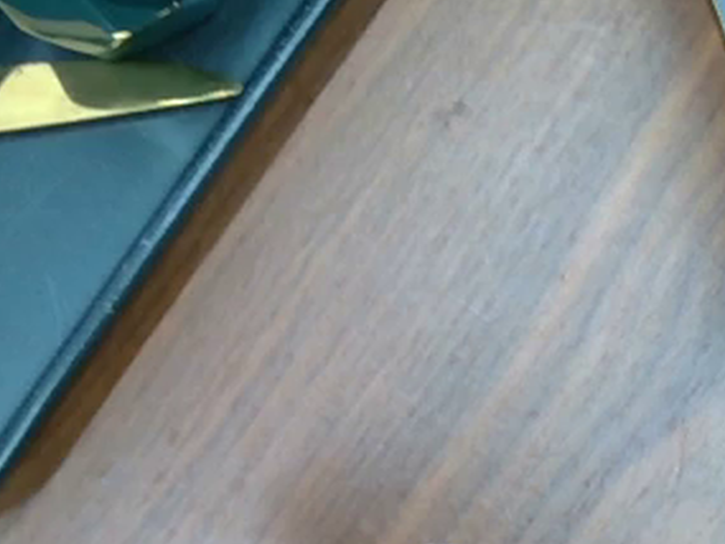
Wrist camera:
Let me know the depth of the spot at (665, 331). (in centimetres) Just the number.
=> 25.1
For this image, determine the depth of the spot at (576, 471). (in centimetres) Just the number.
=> 24.5
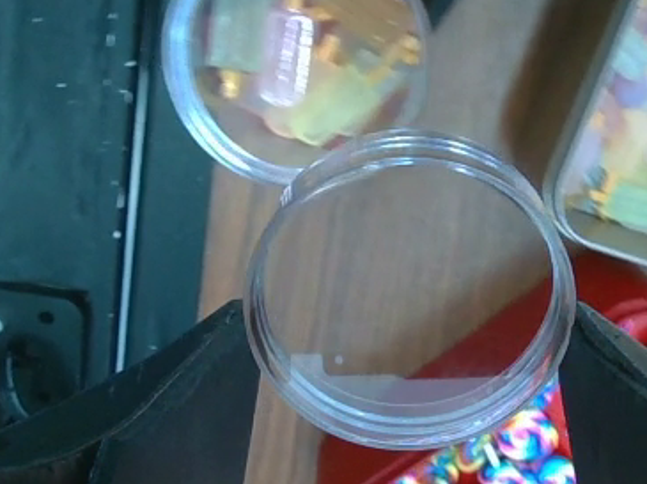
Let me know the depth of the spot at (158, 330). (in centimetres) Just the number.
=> 33.1
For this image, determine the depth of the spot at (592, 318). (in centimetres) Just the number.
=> 12.9
